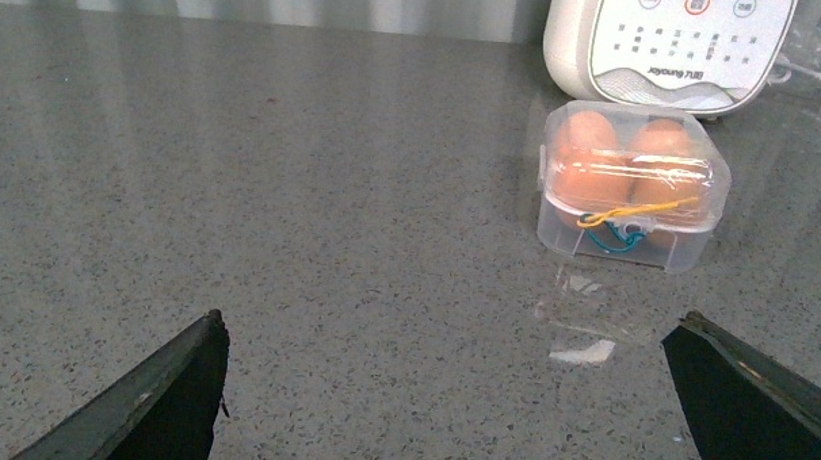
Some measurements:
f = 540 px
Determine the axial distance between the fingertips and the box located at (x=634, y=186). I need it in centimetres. Close to 19.1 cm.
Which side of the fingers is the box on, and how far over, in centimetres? Maybe 12.3 cm right.
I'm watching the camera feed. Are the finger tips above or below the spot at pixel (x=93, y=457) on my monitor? In the image, the finger tips are above the spot at pixel (x=93, y=457).
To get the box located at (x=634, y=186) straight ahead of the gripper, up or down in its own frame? It's down in the gripper's frame.
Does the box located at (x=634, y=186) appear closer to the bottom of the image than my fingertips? No.
